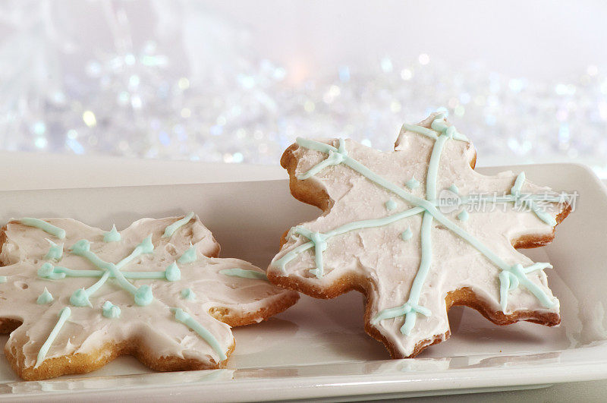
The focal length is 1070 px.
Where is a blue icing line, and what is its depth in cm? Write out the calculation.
Location: (409, 198)
Edge pixels: (297, 143), (552, 305)
Span in the image = √((552 − 297)² + (305 − 143)²) = 302 px
Actual span ≈ 9.2 cm
Distance = focal length × actual span ÷ span in the image = 1070 × 9.2 ÷ 302 = 32.6 cm
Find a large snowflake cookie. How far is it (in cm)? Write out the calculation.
Location: (417, 234)
Edge pixels: (294, 196), (549, 264)
Span in the image = √((549 − 294)² + (264 − 196)²) = 264 px
Actual span ≈ 7.9 cm
Distance = focal length × actual span ÷ span in the image = 1070 × 7.9 ÷ 264 = 32.0 cm
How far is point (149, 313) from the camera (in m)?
0.30
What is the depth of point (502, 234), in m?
0.32
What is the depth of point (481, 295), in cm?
30.8
